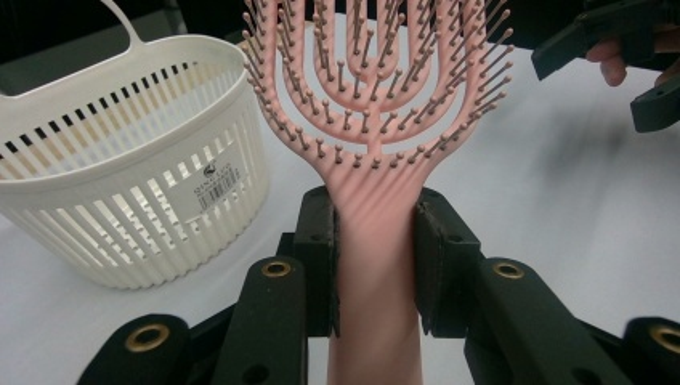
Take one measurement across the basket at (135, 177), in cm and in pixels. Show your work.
Actual span ≈ 14.2 cm
Opposite edges: (69, 77), (227, 243)
Apparent span = √((227 - 69)² + (243 - 77)²) = 229 px
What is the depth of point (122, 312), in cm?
21.0
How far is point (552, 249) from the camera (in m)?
0.230
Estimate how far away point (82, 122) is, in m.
0.229
